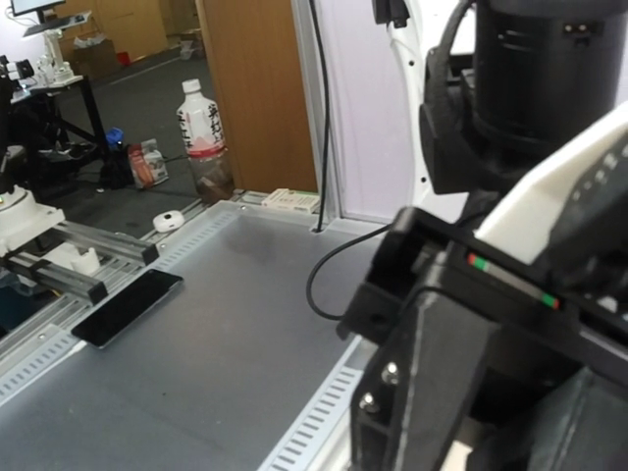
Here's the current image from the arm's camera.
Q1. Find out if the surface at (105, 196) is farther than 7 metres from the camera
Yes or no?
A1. no

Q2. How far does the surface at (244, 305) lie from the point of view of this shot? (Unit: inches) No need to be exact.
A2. 25

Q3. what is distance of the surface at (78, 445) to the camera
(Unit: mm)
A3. 465

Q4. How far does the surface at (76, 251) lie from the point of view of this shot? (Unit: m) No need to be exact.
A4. 0.82

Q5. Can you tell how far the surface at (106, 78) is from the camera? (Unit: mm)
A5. 4672

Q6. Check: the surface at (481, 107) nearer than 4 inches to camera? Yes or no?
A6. no

